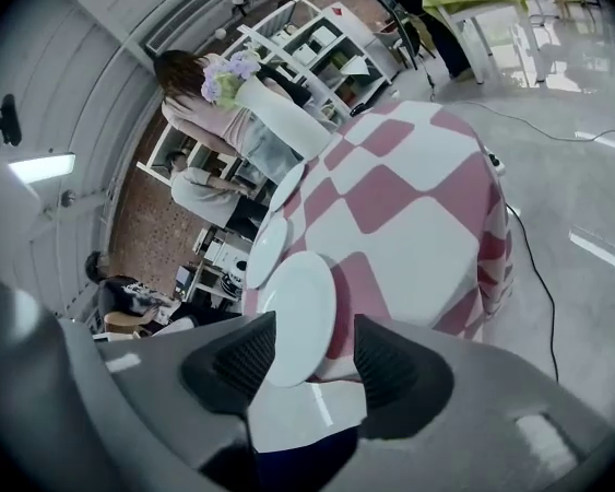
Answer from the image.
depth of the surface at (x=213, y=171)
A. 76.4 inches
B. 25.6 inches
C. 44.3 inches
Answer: A
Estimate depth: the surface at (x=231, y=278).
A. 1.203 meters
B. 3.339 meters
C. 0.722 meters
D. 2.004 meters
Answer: D
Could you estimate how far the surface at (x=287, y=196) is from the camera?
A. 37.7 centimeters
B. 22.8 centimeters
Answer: A
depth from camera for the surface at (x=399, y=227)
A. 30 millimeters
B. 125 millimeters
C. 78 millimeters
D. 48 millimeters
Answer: B
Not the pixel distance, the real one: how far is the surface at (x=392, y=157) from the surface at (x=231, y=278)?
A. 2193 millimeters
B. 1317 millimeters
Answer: A
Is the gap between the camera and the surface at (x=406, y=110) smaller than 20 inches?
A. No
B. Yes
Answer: B
